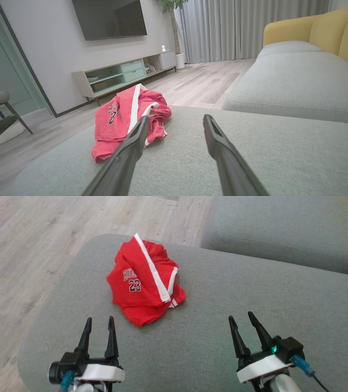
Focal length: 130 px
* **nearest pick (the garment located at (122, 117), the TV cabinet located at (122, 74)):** The garment.
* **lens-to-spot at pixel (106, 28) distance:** 202 cm.
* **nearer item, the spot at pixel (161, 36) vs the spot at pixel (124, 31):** The spot at pixel (124, 31).
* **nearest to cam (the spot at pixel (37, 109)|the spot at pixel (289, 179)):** The spot at pixel (289, 179).
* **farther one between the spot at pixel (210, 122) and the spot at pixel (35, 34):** The spot at pixel (35, 34).
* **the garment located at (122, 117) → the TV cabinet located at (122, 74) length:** 196 cm.
